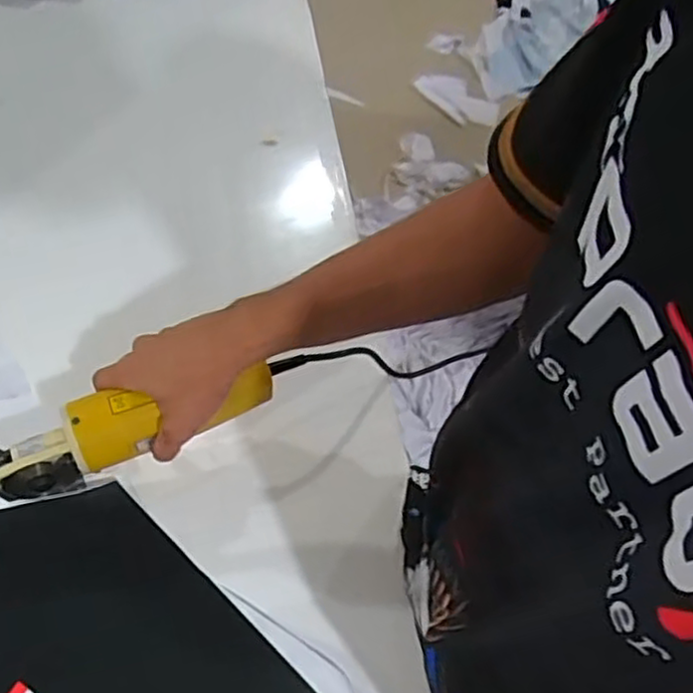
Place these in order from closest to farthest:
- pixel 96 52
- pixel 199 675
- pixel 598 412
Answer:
pixel 598 412 < pixel 199 675 < pixel 96 52

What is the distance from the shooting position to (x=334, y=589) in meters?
0.58

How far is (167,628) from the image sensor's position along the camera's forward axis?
53.7cm

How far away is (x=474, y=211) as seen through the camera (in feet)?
1.63

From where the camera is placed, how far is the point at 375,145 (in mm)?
1948

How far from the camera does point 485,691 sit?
1.280 ft

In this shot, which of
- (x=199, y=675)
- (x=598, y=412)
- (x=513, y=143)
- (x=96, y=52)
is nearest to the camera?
(x=598, y=412)

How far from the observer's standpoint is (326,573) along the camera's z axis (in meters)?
0.59

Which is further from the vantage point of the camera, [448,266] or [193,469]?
[193,469]

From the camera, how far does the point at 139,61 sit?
36.13 inches

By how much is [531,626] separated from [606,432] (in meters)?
0.11

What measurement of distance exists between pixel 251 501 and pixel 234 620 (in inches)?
4.01

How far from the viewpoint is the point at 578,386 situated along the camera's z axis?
0.32 m

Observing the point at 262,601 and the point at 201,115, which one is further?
the point at 201,115

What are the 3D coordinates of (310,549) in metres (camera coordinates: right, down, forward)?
(-0.033, 0.174, 0.591)

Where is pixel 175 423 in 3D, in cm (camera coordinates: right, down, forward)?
(-12.9, 5.7, 50.8)

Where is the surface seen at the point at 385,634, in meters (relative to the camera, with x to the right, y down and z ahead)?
(0.029, 0.237, 0.571)

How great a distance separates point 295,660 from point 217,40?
2.513ft

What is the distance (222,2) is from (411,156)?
1.05m

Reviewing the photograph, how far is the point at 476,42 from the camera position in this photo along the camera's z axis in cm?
221.4

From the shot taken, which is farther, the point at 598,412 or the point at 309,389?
the point at 309,389

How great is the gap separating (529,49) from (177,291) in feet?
5.97

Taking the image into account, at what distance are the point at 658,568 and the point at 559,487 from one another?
6.7 centimetres
